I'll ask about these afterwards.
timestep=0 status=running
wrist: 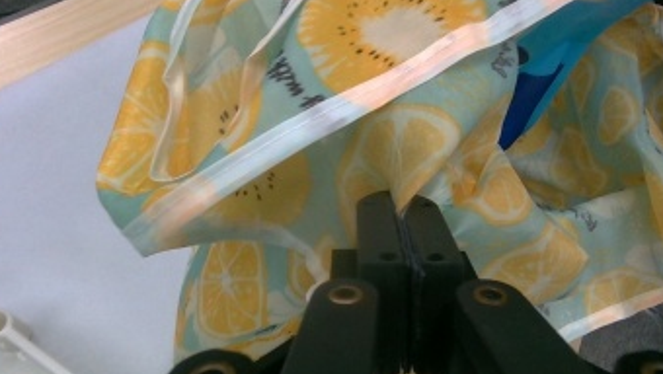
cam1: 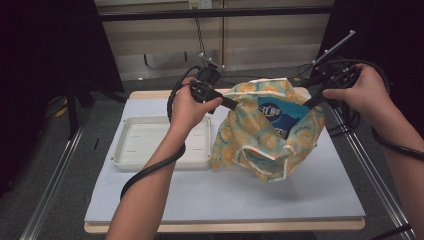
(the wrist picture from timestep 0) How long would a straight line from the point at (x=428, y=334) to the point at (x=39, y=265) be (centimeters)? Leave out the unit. 29.7
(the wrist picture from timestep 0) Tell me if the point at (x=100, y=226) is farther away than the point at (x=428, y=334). yes
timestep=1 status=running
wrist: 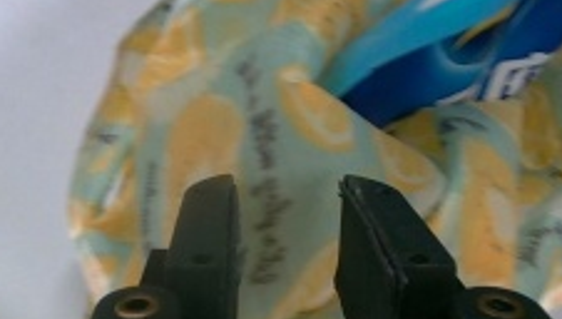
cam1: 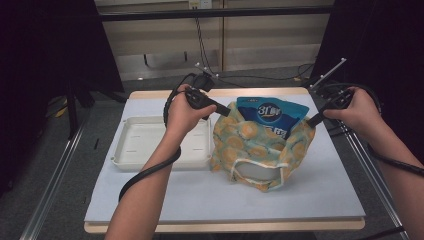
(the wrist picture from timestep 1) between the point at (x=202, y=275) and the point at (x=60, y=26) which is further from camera point at (x=60, y=26)
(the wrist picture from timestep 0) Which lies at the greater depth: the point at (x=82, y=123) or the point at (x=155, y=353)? point at (x=82, y=123)
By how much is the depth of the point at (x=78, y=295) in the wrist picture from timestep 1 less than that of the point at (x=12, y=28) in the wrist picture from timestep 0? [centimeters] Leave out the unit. 11.8
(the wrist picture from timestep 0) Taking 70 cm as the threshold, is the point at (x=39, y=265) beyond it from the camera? no
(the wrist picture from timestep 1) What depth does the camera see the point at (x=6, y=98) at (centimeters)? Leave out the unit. 30.4
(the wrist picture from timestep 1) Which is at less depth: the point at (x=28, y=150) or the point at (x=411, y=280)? point at (x=411, y=280)
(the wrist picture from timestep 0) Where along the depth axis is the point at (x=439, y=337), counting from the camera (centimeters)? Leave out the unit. 7.9
